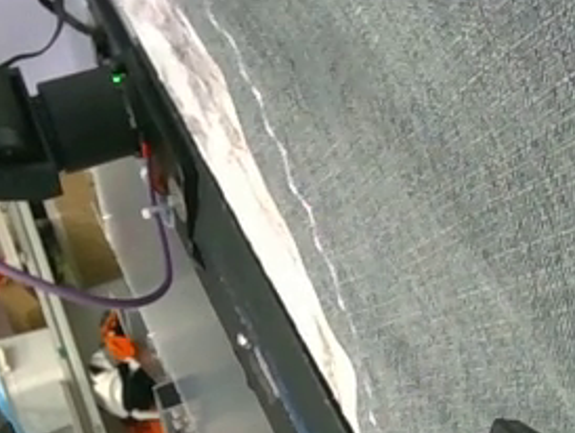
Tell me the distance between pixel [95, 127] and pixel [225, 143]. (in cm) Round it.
17
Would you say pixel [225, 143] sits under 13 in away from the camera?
no
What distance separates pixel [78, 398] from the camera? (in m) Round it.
2.30
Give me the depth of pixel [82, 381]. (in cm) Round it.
233
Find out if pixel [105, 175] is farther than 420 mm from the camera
yes
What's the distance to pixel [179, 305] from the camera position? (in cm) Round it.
74
